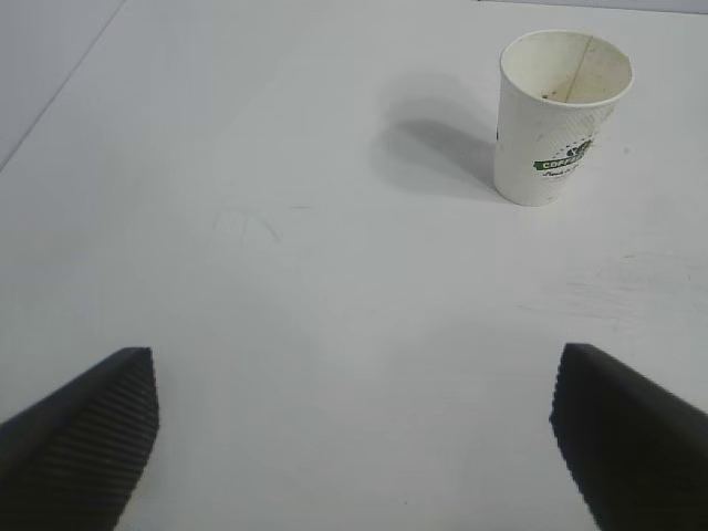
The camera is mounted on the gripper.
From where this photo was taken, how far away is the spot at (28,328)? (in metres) 0.41 metres
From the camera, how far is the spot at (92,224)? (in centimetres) 47 centimetres
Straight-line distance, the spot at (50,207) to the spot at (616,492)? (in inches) 19 inches
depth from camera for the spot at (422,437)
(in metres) 0.36 metres
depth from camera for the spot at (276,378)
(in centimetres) 38 centimetres
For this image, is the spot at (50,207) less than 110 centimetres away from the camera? yes
